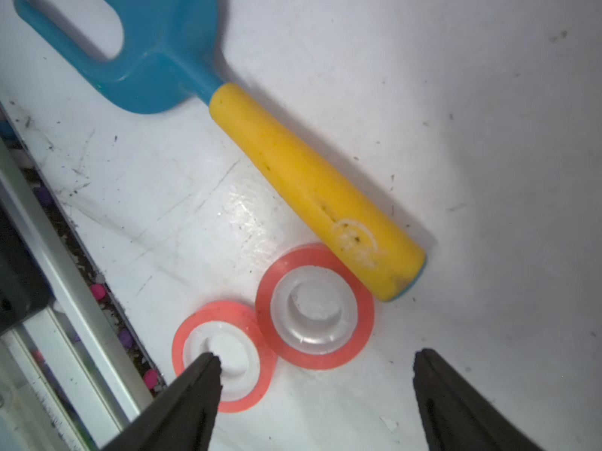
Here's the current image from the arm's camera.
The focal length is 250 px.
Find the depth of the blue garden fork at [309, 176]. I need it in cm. ~9.2 centimeters
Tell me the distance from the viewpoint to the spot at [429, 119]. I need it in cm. ~10.1 centimeters
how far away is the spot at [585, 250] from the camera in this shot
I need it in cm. ~9.7 centimeters
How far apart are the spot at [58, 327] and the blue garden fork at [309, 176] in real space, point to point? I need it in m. ~0.172 meters
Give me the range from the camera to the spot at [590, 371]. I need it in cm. ~10.4 centimeters
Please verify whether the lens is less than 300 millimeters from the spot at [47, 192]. yes
